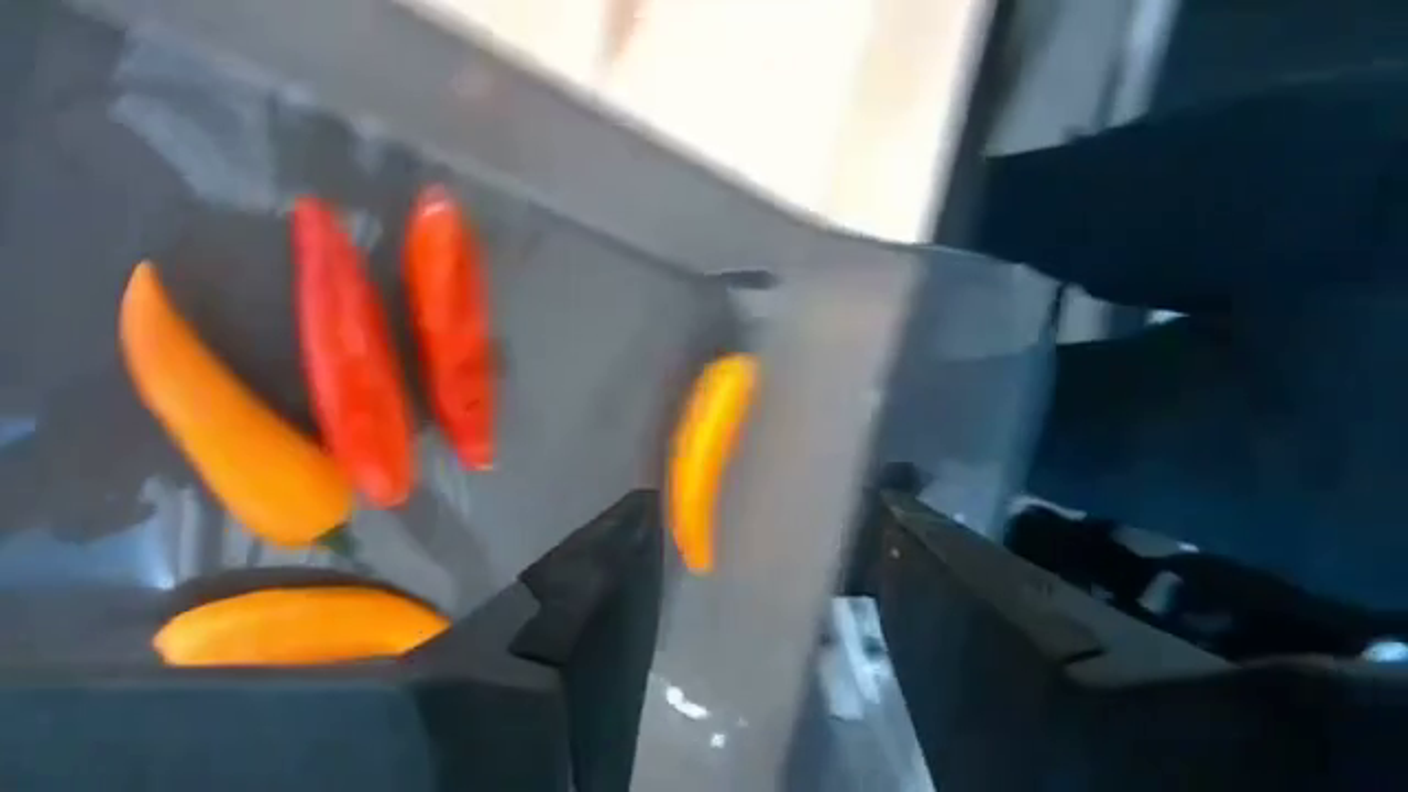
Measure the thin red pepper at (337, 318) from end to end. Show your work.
Physical size ~ 6.2 cm
Endpoints: (305, 196), (388, 507)
Apparent size = sqrt((388 - 305)**2 + (507 - 196)**2) = 322 px
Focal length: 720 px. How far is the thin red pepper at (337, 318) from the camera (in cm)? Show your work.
Distance from the camera = focal length * physical size / apparent size = 720 * 6.2 / 322 = 13.9 cm
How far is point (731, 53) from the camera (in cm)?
18.3
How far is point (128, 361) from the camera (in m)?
0.126
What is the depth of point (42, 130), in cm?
11.5
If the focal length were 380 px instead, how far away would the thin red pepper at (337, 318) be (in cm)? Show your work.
Distance from the camera = focal length * physical size / apparent size = 380 * 6.2 / 322 = 7.3 cm
